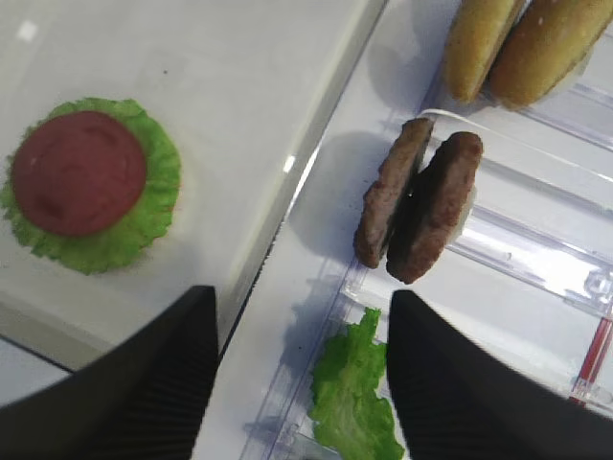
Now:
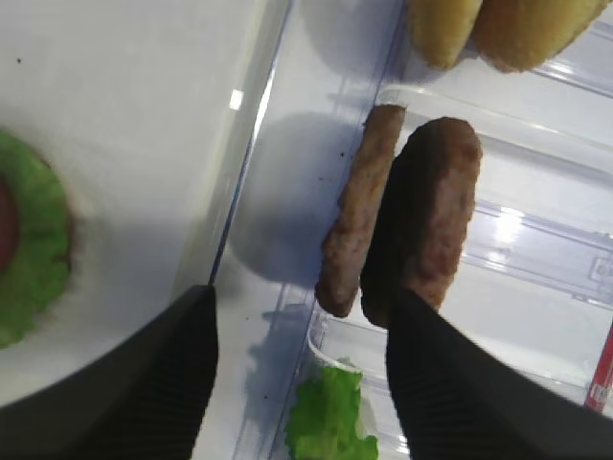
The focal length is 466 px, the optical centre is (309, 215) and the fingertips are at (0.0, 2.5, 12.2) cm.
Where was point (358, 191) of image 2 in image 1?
[393, 161]
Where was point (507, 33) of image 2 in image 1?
[510, 79]
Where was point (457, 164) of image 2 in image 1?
[465, 155]
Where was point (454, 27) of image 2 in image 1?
[472, 69]
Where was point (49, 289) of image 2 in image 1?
[156, 231]
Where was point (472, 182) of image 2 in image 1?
[474, 168]
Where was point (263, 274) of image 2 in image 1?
[312, 248]
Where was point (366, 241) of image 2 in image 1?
[395, 194]
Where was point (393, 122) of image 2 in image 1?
[423, 124]
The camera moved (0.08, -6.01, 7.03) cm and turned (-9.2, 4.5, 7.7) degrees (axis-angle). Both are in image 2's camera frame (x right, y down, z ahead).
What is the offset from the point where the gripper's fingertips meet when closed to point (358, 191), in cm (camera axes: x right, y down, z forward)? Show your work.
Same point in image 1: (393, 161)
Lens distortion: small
Without the rotation = (393, 161) rotated by (9.2, -4.5, -7.7) degrees = (345, 76)
Disparity in y = 76 − 191 = -115 px
Pixels from centre = 76 − 215 = -139 px
Depth = (focal length × move down − pixels from centre × move ahead) / disparity = (466 × (-6.01) − (-139) × 7.03) / (-115) = (-2800.66 − (-977.17)) / (-115) = -1823.49 / (-115) = 15.9 cm
Right of the camera = (x − centre x) × depth / focal length = (358 − 309) × 15.9 / 466 = 1.7 cm
Down from the camera = (y − centre y) × depth / focal length = (191 − 215) × 15.9 / 466 = -0.8 cm
Offset = (right, down, depth) − fingertips = (1.7, -0.8, 15.9) − (0.0, 2.5, 12.2) = (1.7, -3.3, 3.7) cm
Would closing now pinch that exact spot? no
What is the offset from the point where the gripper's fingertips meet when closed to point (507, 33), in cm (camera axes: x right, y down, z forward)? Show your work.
Same point in image 1: (510, 79)
Lens distortion: small
Without the rotation = (510, 79) rotated by (9.2, -4.5, -7.7) degrees = (454, -26)
Disparity in y = -26 − 33 = -59 px
Pixels from centre = -26 − 215 = -241 px
Depth = (focal length × move down − pixels from centre × move ahead) / disparity = (466 × (-6.01) − (-241) × 7.03) / (-59) = (-2800.66 − (-1694.23)) / (-59) = -1106.43 / (-59) = 18.8 cm
Right of the camera = (x − centre x) × depth / focal length = (507 − 309) × 18.8 / 466 = 8.0 cm
Down from the camera = (y − centre y) × depth / focal length = (33 − 215) × 18.8 / 466 = -7.3 cm
Offset = (right, down, depth) − fingertips = (8.0, -7.3, 18.8) − (0.0, 2.5, 12.2) = (8.0, -9.8, 6.6) cm
Would closing now pinch that exact spot? no
